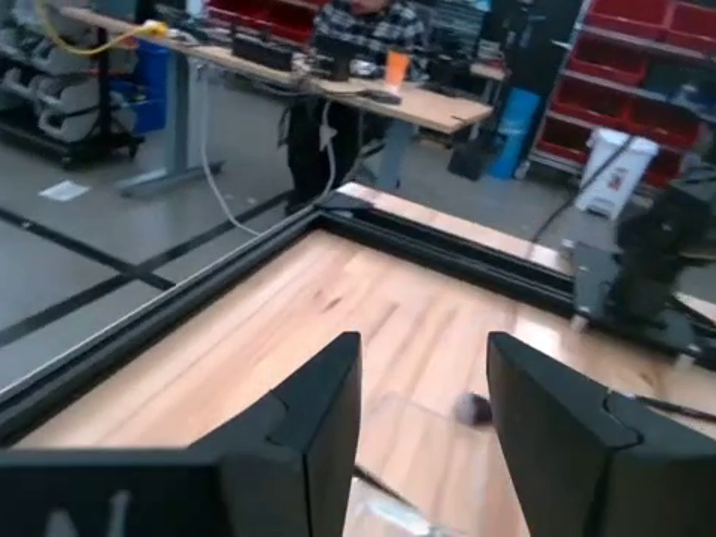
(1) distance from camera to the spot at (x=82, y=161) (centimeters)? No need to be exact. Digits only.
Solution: 260
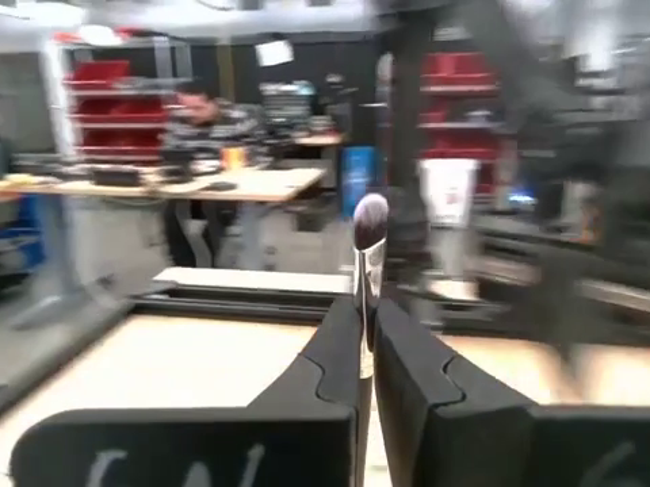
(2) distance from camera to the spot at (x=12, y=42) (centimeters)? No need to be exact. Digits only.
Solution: 373
